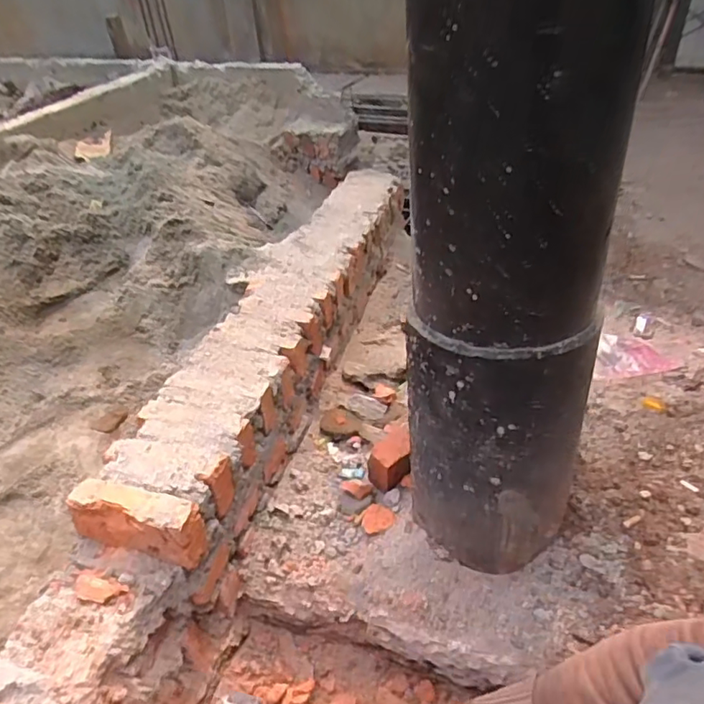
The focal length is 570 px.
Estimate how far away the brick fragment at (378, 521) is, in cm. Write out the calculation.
Endpoints: (360, 519), (395, 519)
Real size ~ 5.1 cm
Size in the image = 395 - 360 = 35 px
Depth = focal length * real size / size in the image = 570 * 5.1 / 35 = 83.1 cm
